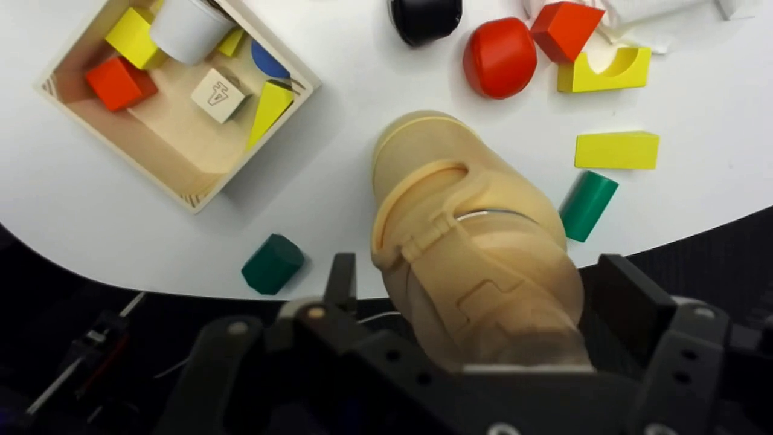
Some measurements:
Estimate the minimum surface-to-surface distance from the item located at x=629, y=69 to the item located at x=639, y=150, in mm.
42

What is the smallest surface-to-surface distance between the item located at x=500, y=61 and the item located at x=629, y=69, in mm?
35

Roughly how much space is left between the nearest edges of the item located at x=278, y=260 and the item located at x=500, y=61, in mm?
203

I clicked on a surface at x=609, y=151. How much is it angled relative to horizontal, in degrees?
25

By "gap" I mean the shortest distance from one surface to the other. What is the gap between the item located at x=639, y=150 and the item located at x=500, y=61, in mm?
88

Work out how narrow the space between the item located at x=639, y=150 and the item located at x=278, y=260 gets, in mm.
259

